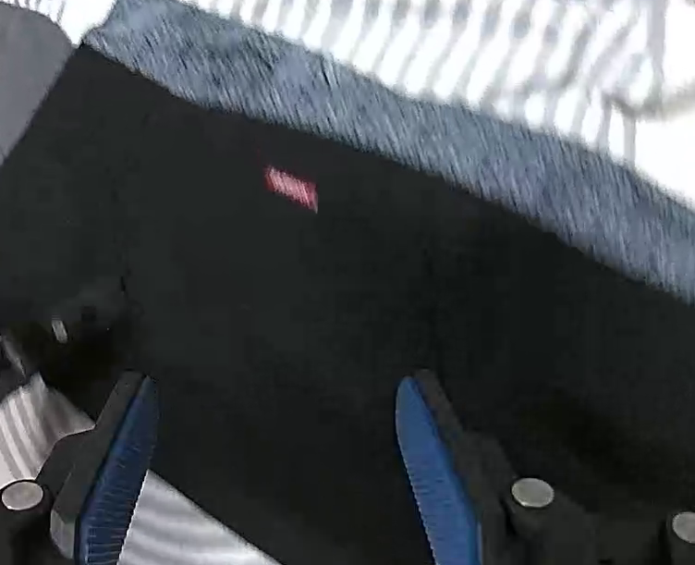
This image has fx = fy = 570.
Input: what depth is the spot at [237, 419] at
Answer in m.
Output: approx. 0.220m
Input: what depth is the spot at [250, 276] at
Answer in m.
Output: approx. 0.225m
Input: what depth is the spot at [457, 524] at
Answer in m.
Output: approx. 0.080m
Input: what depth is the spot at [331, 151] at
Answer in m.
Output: approx. 0.212m
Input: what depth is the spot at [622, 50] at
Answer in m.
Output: approx. 0.204m
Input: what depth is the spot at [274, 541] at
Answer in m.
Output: approx. 0.211m
